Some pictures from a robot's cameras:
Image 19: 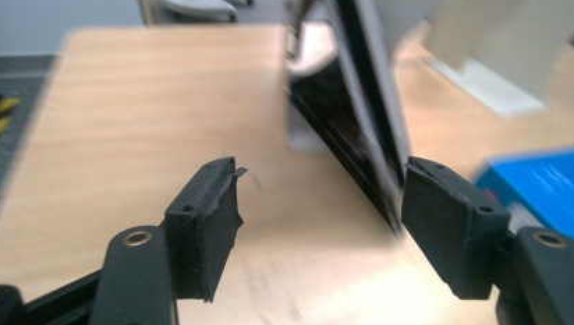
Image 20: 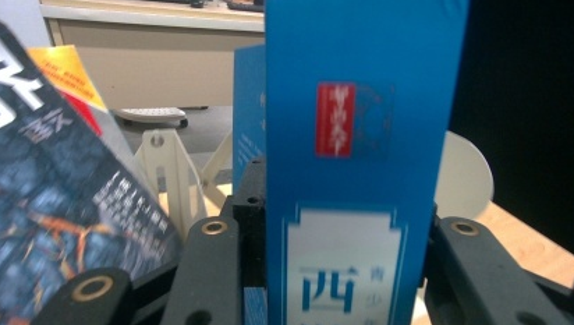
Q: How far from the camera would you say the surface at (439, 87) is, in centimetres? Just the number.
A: 5.2
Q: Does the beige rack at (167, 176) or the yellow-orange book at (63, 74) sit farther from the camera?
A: beige rack
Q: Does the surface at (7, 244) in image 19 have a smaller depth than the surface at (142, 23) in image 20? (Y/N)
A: Y
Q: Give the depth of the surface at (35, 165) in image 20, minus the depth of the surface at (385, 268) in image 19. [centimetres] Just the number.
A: -3.8
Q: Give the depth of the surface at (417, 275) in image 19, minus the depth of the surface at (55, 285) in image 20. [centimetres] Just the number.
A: 4.8
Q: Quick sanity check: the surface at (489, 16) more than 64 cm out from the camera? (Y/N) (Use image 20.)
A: Y
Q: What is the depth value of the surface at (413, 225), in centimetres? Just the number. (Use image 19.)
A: 9.2
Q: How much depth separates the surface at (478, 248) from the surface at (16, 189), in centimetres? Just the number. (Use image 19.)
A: 14.6
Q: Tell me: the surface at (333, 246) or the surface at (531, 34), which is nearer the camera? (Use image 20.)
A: surface at (333, 246)
